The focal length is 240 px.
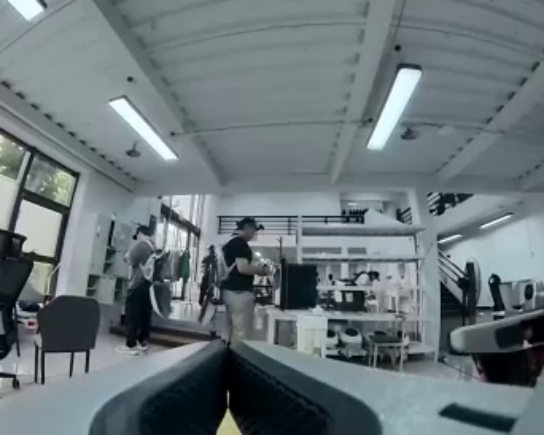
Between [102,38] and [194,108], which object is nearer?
[102,38]

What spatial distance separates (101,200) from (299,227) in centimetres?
327.2

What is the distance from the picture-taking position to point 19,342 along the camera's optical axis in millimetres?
1547

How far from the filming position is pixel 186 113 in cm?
254.8

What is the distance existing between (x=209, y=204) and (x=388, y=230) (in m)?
3.27

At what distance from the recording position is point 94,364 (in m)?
1.70

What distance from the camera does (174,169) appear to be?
152.04 inches

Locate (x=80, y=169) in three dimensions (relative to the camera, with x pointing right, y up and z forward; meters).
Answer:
(-2.979, 0.816, 3.004)

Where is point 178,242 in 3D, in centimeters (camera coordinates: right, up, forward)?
(-184.7, -49.4, 452.2)

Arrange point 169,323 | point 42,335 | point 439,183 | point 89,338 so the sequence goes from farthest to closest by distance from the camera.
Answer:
1. point 439,183
2. point 169,323
3. point 89,338
4. point 42,335

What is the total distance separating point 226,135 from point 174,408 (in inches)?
127.39

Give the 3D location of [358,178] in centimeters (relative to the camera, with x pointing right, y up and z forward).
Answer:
(144.6, 64.4, 399.2)

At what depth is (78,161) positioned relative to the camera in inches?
113.82

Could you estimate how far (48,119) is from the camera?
2175mm

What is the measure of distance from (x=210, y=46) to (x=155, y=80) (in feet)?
2.00

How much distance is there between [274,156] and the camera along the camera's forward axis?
11.690 ft

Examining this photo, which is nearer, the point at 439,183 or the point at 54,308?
the point at 54,308

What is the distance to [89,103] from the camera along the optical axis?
2.13 m

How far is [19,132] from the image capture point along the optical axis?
6.248 feet

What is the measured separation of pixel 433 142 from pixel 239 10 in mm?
2949

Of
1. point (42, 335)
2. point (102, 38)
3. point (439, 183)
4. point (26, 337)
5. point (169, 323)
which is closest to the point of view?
point (42, 335)

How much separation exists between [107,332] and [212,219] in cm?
286.3

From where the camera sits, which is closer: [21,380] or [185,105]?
[21,380]
